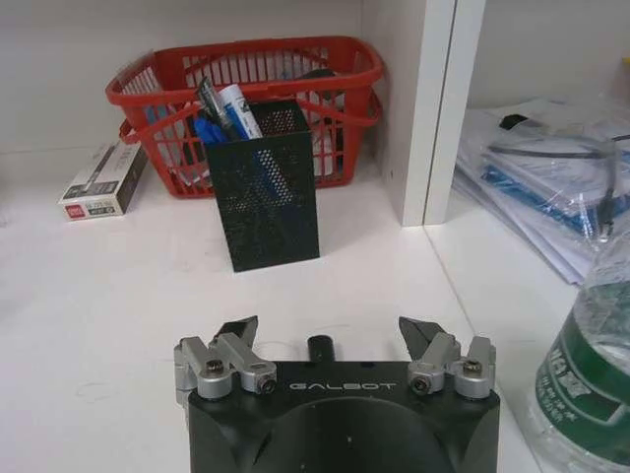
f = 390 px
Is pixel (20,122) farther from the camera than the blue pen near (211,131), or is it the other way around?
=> pixel (20,122)
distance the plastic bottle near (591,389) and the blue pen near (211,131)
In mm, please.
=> 232 mm
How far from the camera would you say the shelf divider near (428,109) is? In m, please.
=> 0.281 m
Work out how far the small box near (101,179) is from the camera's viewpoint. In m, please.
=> 0.402 m
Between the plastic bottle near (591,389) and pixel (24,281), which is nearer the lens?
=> the plastic bottle near (591,389)
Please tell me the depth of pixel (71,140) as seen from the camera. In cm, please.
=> 51.9 cm
